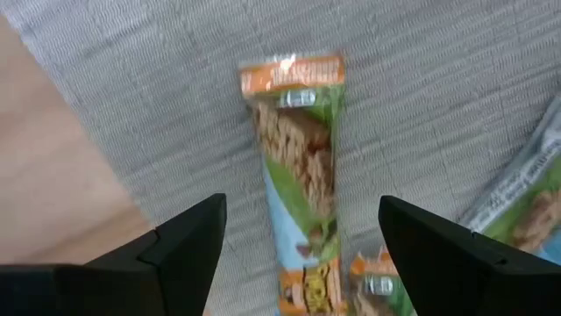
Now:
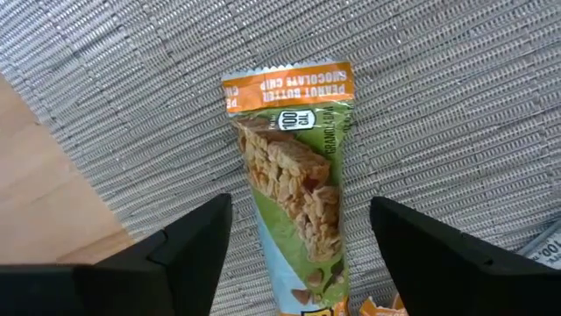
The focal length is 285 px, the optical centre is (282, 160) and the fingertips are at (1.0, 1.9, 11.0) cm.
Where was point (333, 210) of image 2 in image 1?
[330, 172]
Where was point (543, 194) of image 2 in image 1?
[484, 162]
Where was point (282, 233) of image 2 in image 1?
[288, 193]
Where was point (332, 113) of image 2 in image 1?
[329, 94]
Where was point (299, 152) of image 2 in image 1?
[303, 123]
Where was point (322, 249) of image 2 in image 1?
[321, 206]
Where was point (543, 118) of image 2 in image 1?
[480, 102]
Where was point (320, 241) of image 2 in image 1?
[320, 199]
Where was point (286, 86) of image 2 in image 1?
[291, 73]
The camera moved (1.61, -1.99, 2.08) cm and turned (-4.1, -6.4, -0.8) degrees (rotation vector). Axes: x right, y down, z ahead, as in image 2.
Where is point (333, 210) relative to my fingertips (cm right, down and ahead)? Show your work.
Match in image 1: (330, 172)
Lens distortion: small
Corrected for the turn = (330, 172) rotated by (4.1, 6.4, 0.8) degrees = (363, 153)
Parallax in y = 153 − 210 = -57 px
Pixels from centre = 153 − 160 = -7 px
Depth = (focal length × move down − pixels from centre × move ahead) ÷ parallax = (285 × (-1.99) − (-7) × 2.08) ÷ (-57) = (-567.15 − (-14.56)) ÷ (-57) = -552.59 ÷ (-57) = 9.7 cm
Right of the camera = (x − centre x) × depth ÷ focal length = (333 − 282) × 9.7 ÷ 285 = 1.7 cm
Down from the camera = (y − centre y) × depth ÷ focal length = (210 − 160) × 9.7 ÷ 285 = 1.7 cm
Offset = (right, down, depth) − fingertips = (1.7, 1.7, 9.7) − (1.0, 1.9, 11.0) = (0.7, -0.2, -1.3) cm
Between the fingers? yes
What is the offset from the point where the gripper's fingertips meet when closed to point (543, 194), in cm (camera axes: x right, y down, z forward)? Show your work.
Match in image 1: (484, 162)
Lens distortion: small
Corrected for the turn = (484, 162) rotated by (4.1, 6.4, 0.8) degrees = (537, 144)
Parallax in y = 144 − 194 = -50 px
Pixels from centre = 144 − 160 = -16 px
Depth = (focal length × move down − pixels from centre × move ahead) ÷ parallax = (285 × (-1.99) − (-16) × 2.08) ÷ (-50) = (-567.15 − (-33.28)) ÷ (-50) = -533.87 ÷ (-50) = 10.7 cm
Right of the camera = (x − centre x) × depth ÷ focal length = (543 − 282) × 10.7 ÷ 285 = 9.8 cm
Down from the camera = (y − centre y) × depth ÷ focal length = (194 − 160) × 10.7 ÷ 285 = 1.3 cm
Offset = (right, down, depth) − fingertips = (9.8, 1.3, 10.7) − (1.0, 1.9, 11.0) = (8.8, -0.6, -0.3) cm
Between the fingers? no
